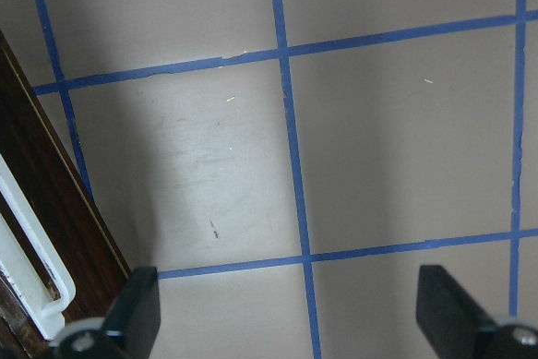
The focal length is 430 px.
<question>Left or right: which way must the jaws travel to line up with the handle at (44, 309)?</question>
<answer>left</answer>
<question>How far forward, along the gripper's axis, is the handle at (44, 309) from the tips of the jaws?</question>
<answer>6.1 inches</answer>
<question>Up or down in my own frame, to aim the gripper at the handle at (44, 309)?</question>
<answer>down</answer>
